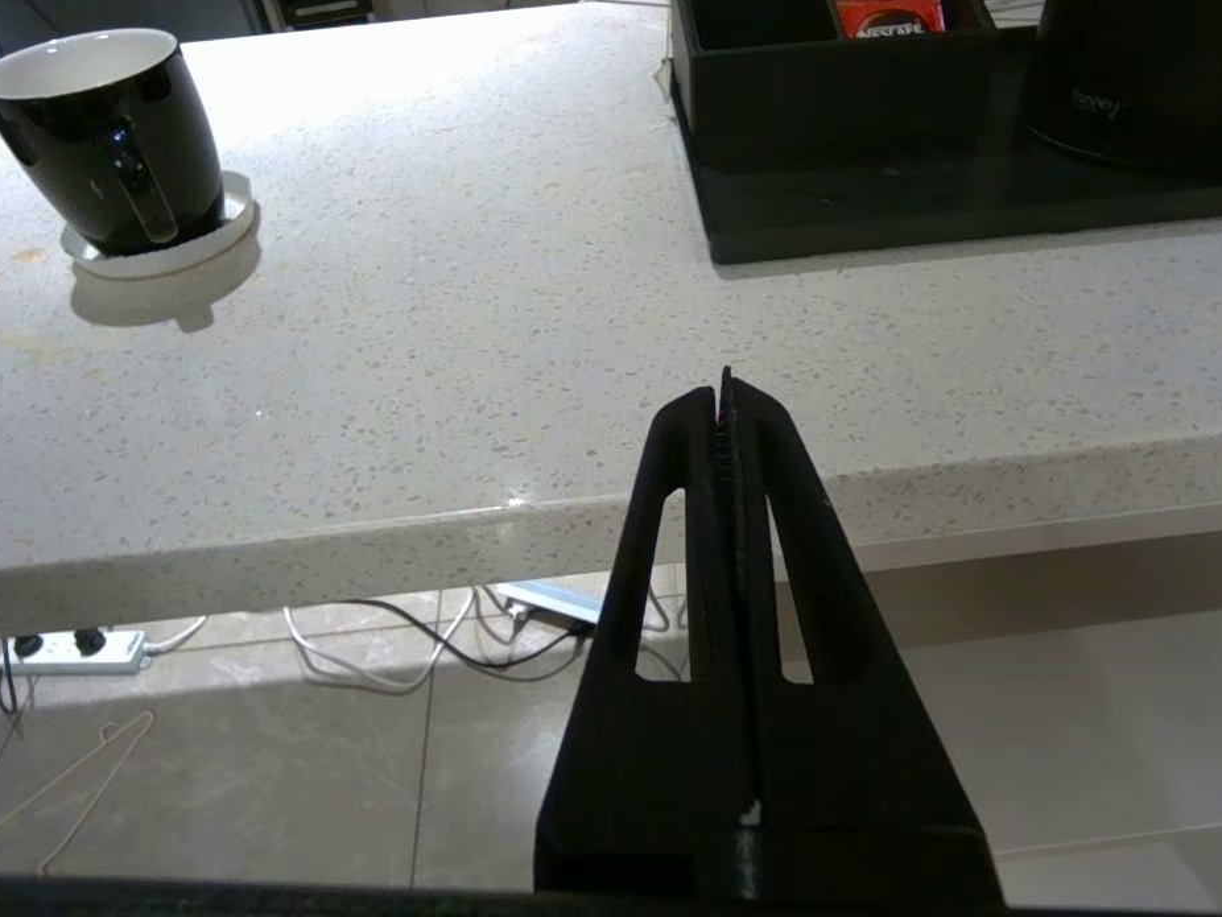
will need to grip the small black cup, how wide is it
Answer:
8.1 cm.
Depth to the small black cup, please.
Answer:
37.4 cm.
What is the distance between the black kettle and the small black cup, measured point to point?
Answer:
48.1 cm.
